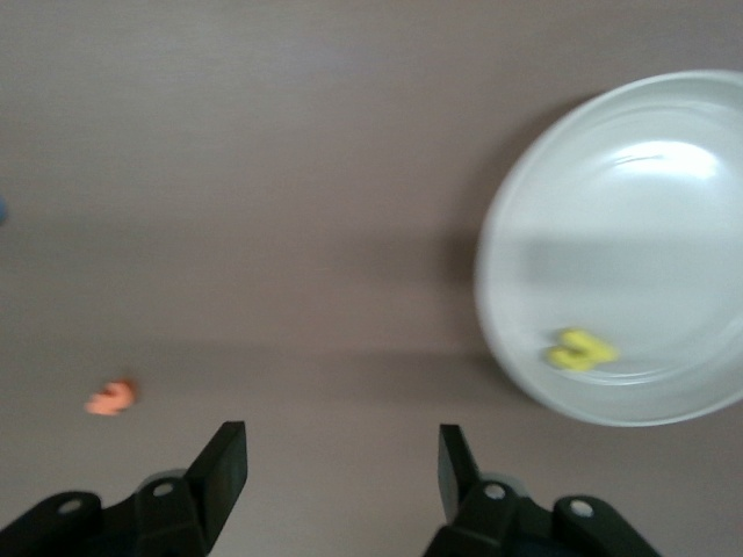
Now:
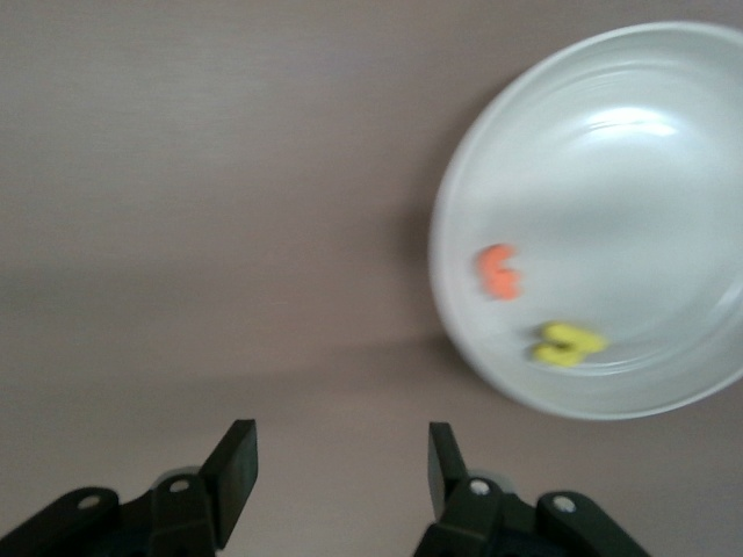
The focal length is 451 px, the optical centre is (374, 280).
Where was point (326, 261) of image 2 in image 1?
[375, 243]
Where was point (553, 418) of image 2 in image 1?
[557, 418]
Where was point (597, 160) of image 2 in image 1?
[638, 188]
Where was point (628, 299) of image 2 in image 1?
[644, 319]
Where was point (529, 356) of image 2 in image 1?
[544, 357]
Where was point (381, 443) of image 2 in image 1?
[394, 421]
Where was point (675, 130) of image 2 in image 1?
[714, 172]
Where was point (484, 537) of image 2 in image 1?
on the gripper
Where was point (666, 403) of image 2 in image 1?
[664, 417]
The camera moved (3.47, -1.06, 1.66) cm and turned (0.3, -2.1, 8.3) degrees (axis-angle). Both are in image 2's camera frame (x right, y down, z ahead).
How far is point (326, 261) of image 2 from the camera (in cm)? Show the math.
Match in image 1: (375, 243)
Lens distortion: small
Without the rotation = (375, 243) rotated by (-0.3, 2.1, -8.3) degrees = (386, 244)
Parallax in x = 386 - 326 = 60 px
Pixels from centre = 386 - 374 = 12 px
Depth = (focal length × move right - pixels from centre × move ahead) / parallax = (451 × 3.47 - 12 × 1.66) / 60 = (1564.97 - 19.92) / 60 = 1545.05 / 60 = 25.8 cm
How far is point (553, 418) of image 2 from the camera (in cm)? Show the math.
Match in image 1: (557, 418)
Lens distortion: small
Without the rotation = (557, 418) rotated by (-0.3, 2.1, -8.3) degrees = (595, 393)
Parallax in x = 595 - 553 = 42 px
Pixels from centre = 595 - 374 = 221 px
Depth = (focal length × move right - pixels from centre × move ahead) / parallax = (451 × 3.47 - 221 × 1.66) / 42 = (1564.97 - 366.86) / 42 = 1198.11 / 42 = 28.5 cm
